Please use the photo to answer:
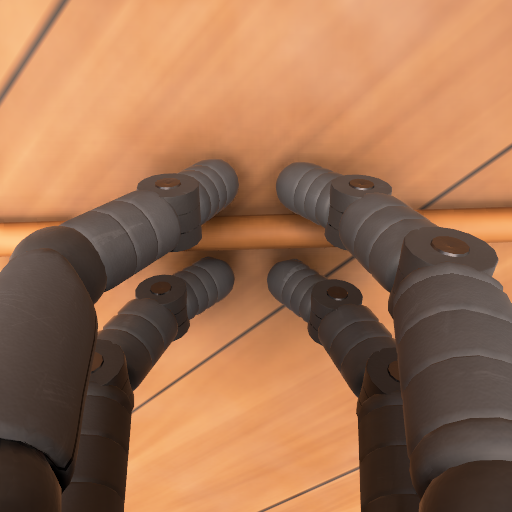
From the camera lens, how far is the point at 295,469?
23.3 cm

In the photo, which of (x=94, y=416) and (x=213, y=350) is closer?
(x=94, y=416)

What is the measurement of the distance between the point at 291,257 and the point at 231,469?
0.15 metres

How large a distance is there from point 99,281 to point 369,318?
0.248ft

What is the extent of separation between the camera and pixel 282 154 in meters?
0.13

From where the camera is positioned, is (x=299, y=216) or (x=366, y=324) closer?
(x=366, y=324)

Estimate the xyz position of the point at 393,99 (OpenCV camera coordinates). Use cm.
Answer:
(4.1, -4.7, 12.0)

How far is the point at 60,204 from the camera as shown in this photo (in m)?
0.14

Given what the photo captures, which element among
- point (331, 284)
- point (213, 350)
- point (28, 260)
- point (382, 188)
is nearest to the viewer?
point (28, 260)

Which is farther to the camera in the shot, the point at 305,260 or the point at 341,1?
the point at 305,260

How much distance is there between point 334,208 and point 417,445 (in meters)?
0.07

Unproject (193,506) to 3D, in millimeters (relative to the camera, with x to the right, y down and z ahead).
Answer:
(-40, 161, 259)

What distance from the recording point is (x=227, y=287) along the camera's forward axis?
14.2 centimetres

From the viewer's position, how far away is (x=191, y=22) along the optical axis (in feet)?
0.36

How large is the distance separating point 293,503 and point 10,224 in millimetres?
231

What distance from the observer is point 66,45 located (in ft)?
0.37

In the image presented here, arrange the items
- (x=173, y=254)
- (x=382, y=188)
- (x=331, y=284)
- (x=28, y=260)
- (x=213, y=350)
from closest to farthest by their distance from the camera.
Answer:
(x=28, y=260), (x=382, y=188), (x=331, y=284), (x=173, y=254), (x=213, y=350)

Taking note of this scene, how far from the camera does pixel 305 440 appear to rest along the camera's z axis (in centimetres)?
21.7

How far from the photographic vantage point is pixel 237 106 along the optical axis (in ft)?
0.40

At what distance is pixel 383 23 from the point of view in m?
0.11

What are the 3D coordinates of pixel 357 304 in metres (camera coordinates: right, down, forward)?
(0.031, 0.015, 0.123)

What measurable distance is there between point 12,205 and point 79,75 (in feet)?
0.18

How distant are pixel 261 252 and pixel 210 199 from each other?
0.142 feet
